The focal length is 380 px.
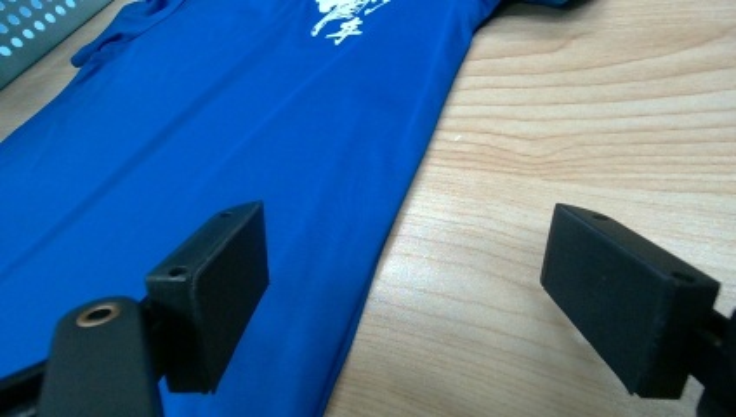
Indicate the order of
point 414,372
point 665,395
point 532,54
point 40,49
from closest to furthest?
point 665,395 → point 414,372 → point 532,54 → point 40,49

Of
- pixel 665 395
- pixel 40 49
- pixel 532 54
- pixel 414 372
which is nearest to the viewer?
pixel 665 395

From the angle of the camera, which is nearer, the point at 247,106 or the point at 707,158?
the point at 707,158

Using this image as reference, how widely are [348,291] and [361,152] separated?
62 millimetres

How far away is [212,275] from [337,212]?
0.254 feet

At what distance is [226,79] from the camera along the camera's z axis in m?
0.240

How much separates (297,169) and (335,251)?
0.159ft

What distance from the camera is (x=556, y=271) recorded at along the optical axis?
93 mm

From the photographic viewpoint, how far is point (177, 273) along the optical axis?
6.8cm

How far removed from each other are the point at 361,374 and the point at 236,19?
28.5 cm

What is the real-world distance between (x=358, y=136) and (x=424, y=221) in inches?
2.17

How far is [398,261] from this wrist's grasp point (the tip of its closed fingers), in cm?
1.9

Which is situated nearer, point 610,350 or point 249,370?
point 610,350

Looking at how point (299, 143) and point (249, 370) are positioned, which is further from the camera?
point (299, 143)

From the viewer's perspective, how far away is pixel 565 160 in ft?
0.430

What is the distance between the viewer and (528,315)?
4.10 inches

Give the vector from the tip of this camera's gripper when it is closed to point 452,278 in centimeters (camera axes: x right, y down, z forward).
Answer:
(1.8, 1.6, 0.5)

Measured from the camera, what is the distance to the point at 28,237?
8.08 inches

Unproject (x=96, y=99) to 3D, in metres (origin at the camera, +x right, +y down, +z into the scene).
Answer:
(-0.209, -0.083, 0.288)

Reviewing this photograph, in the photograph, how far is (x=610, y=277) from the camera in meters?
0.072

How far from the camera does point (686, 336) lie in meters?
0.062

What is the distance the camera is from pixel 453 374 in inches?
3.98

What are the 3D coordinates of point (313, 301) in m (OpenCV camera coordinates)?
(-0.018, 0.032, 0.128)

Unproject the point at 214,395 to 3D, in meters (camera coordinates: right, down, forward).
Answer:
(-0.048, 0.059, 0.118)

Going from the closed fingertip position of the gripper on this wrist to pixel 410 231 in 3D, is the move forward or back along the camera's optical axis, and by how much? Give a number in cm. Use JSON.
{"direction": "forward", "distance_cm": 2.1}

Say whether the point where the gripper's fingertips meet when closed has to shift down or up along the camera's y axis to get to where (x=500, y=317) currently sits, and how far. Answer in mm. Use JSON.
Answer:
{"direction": "down", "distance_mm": 24}

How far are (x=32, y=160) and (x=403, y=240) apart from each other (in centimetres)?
28.3
